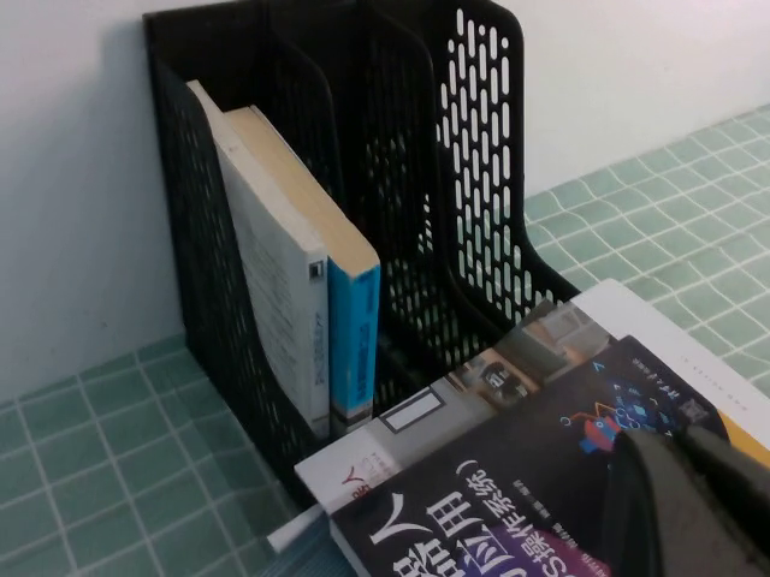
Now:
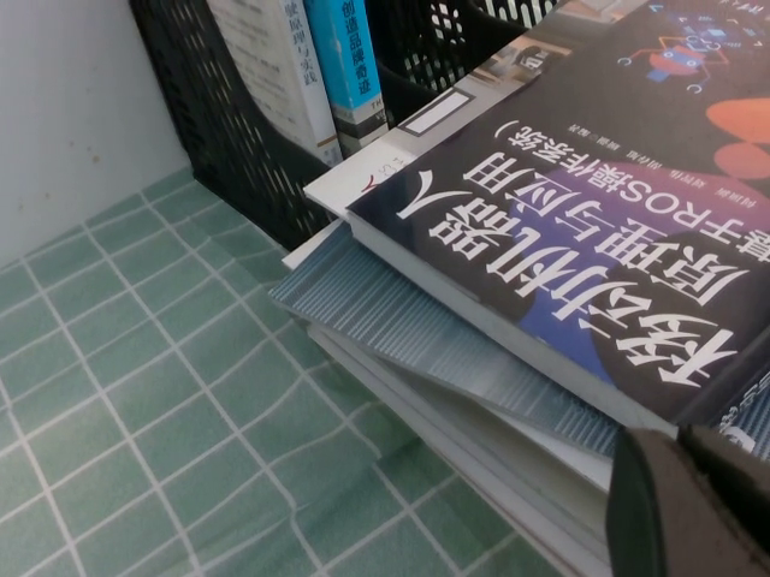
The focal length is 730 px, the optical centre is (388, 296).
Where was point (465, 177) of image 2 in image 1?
[428, 511]
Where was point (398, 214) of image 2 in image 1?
[371, 538]
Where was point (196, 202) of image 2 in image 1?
[183, 374]
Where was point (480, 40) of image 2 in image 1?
[460, 319]
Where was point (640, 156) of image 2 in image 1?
[563, 531]
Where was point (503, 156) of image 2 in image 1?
[460, 498]
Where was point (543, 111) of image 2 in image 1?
[497, 456]
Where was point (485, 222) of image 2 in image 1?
[438, 568]
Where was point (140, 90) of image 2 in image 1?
[158, 276]
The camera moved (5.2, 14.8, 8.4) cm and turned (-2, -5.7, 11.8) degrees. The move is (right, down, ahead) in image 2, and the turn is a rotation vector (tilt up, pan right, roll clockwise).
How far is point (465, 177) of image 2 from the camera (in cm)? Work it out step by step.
Match in image 1: (428, 511)
Lens distortion: small
Without the rotation = (428, 511) rotated by (2, 5.7, -11.8) degrees = (541, 466)
Shift in y = 466 - 177 = 289 px
Pixels from centre = 466 - 296 = 170 px
Depth = (focal length * move down - pixels from centre * move ahead) / shift = (730 * 14.8 - 170 * 8.4) / 289 = (10804 - 1428) / 289 = 9376 / 289 = 32.4 cm
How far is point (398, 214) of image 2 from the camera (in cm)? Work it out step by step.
Match in image 1: (371, 538)
Lens distortion: small
Without the rotation = (371, 538) rotated by (2, 5.7, -11.8) degrees = (490, 502)
Shift in y = 502 - 214 = 288 px
Pixels from centre = 502 - 296 = 206 px
Depth = (focal length * move down - pixels from centre * move ahead) / shift = (730 * 14.8 - 206 * 8.4) / 288 = (10804 - 1730.4) / 288 = 9073.6 / 288 = 31.5 cm
